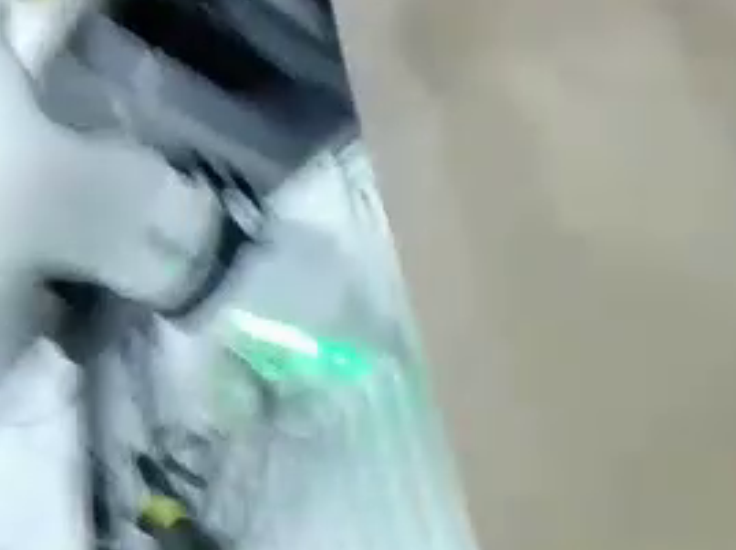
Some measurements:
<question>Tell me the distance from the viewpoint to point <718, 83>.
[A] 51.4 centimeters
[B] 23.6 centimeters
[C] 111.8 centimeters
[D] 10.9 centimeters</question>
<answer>[A] 51.4 centimeters</answer>
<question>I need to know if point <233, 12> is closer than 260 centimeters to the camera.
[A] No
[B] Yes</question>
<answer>[B] Yes</answer>
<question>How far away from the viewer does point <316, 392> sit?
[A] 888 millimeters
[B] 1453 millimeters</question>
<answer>[A] 888 millimeters</answer>
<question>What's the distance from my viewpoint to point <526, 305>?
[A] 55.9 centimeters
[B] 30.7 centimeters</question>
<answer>[A] 55.9 centimeters</answer>
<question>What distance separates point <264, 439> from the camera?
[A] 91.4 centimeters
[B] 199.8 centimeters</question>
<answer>[A] 91.4 centimeters</answer>
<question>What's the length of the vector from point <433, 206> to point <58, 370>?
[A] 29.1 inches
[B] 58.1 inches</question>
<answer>[A] 29.1 inches</answer>
